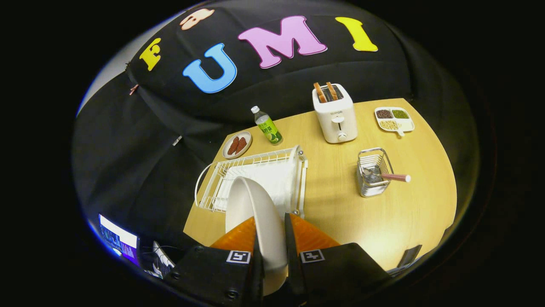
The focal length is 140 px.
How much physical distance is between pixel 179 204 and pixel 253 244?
109.3 centimetres

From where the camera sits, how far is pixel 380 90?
526mm

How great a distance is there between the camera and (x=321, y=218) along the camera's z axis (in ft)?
1.085

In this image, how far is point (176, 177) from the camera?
86.5 centimetres

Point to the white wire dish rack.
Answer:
[259,170]

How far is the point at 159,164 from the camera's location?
753 millimetres

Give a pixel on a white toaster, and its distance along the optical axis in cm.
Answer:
(335,113), 36.3 cm

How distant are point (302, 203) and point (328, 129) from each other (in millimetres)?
279

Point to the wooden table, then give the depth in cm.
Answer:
[383,213], 24.6 cm

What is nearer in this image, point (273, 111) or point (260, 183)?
point (260, 183)

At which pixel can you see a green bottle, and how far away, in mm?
(267,125), 533 mm

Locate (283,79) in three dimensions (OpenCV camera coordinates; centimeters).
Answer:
(3.7, -45.7, 58.8)

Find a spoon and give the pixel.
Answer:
(389, 176)

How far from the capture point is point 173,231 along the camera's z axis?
689 mm

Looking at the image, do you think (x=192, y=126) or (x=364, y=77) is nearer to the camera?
(x=364, y=77)

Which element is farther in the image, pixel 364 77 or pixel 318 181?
pixel 364 77

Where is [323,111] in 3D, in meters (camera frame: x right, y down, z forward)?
(0.140, -0.160, 0.374)

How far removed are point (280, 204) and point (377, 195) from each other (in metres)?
0.291

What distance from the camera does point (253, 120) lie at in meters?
0.837

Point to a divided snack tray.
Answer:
(394,119)

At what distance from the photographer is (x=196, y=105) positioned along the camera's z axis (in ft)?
2.463

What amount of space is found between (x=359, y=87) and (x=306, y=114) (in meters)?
0.358

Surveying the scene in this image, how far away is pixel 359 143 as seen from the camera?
424 millimetres
